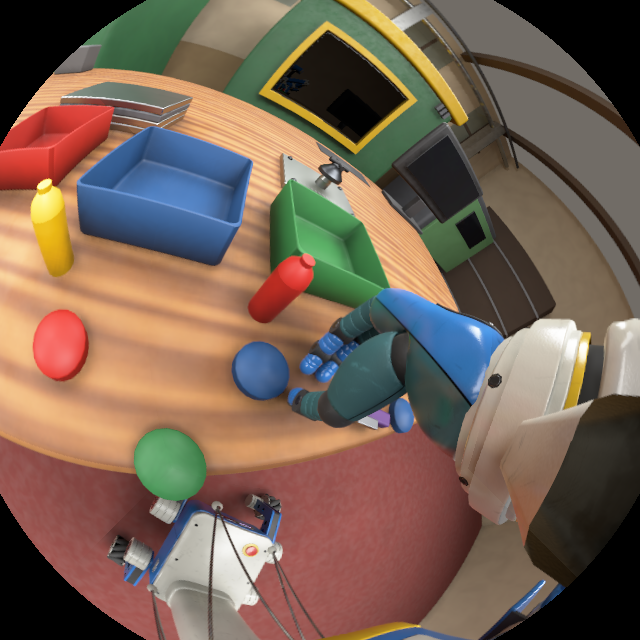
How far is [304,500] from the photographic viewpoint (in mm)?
784

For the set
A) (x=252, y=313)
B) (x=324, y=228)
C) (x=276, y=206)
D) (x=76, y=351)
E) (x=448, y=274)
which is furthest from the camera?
(x=448, y=274)

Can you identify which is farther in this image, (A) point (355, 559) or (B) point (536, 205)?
(B) point (536, 205)

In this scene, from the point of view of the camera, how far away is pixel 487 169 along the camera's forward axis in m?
2.609

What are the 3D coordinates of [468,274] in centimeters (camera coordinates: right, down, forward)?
(214.6, -65.8, 262.2)

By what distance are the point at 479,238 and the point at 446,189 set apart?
196.7 centimetres

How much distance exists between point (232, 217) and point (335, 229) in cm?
19.0

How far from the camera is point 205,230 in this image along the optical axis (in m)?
0.133

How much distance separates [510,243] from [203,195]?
3.501m

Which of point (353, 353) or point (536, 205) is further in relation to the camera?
point (536, 205)

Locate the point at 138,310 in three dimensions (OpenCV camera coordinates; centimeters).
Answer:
(-12.4, -0.6, 11.3)

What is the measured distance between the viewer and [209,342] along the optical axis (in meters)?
0.141

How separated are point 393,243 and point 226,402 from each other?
0.583 meters

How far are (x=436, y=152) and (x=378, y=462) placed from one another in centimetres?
173.7

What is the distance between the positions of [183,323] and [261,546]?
64.3 cm

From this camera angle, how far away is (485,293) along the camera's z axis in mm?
2391

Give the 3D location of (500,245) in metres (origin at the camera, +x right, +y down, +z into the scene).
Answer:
(2.548, -1.052, 2.232)

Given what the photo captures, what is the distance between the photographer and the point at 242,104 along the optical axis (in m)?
0.491

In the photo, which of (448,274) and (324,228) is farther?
(448,274)

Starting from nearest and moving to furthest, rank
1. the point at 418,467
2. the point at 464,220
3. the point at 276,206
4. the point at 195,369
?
the point at 195,369
the point at 276,206
the point at 418,467
the point at 464,220

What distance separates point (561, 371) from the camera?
2.5 centimetres

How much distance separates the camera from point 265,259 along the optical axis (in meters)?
0.215

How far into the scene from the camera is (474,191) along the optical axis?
0.858m
